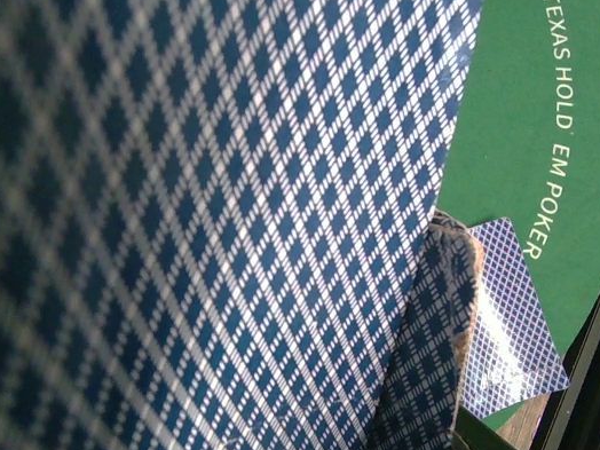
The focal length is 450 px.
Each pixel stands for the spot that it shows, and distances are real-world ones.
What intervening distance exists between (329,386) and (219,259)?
0.092ft

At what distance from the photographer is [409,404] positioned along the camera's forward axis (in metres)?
0.067

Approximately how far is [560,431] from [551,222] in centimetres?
12.0

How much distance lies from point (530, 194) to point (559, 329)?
0.256 feet

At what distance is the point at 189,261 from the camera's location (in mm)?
49

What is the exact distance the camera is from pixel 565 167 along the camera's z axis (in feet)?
0.871

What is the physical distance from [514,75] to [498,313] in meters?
0.140

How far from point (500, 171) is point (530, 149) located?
24mm

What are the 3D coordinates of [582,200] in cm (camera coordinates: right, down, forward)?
(16.5, -1.4, 26.4)

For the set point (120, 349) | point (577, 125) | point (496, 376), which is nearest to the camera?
point (120, 349)

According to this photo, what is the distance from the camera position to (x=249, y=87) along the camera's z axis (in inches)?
1.88

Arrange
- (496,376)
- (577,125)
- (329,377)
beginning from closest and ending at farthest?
(329,377) → (496,376) → (577,125)

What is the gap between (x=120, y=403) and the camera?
47mm

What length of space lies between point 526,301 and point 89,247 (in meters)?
0.249

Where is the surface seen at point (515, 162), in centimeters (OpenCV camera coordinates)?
(12.5, -3.6, 26.1)

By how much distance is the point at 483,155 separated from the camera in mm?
259

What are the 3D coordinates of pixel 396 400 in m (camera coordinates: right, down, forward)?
(0.015, 0.027, 0.069)

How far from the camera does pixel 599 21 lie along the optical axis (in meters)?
0.281

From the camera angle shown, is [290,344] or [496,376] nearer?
[290,344]

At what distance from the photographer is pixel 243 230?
53 millimetres

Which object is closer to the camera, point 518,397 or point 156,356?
point 156,356

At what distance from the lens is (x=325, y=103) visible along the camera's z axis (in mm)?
53

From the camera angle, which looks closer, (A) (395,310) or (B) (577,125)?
(A) (395,310)
